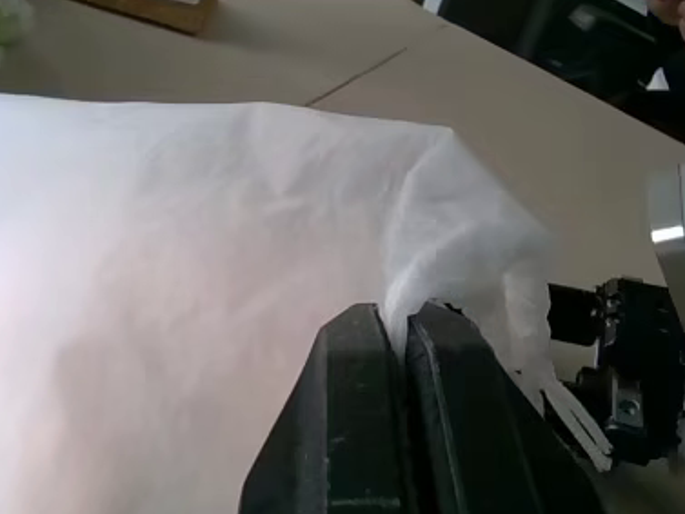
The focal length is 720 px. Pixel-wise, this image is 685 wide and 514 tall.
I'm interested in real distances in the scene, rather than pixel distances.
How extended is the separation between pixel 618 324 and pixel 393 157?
0.435 ft

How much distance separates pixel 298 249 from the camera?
12.4cm

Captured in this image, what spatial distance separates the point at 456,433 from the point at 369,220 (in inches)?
2.56

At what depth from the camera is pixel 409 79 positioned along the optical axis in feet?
1.643

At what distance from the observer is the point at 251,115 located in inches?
5.74

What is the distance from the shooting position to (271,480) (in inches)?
2.52

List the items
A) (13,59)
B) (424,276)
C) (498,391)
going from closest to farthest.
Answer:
(498,391)
(424,276)
(13,59)

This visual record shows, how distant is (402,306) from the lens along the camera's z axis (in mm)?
93

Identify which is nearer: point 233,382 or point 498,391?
point 498,391

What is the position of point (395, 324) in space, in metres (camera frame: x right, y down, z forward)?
(0.007, 0.009, 0.090)

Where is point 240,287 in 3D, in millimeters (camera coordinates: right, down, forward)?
(-17, 5, 119)

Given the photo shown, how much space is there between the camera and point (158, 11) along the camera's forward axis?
17.20 inches

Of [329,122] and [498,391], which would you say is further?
[329,122]

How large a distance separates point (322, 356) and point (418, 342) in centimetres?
1.1

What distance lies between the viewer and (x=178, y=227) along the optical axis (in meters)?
0.126

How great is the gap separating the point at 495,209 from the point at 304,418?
64 mm

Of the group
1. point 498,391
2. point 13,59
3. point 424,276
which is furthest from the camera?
point 13,59

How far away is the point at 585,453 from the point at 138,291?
0.164 m

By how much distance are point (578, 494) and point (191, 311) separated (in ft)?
0.234

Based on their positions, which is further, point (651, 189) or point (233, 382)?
point (651, 189)

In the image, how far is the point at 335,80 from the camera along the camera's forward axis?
0.461 m

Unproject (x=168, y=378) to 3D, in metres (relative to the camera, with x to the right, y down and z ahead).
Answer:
(-0.026, 0.018, 0.106)

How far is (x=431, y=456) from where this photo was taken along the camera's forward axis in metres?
0.064
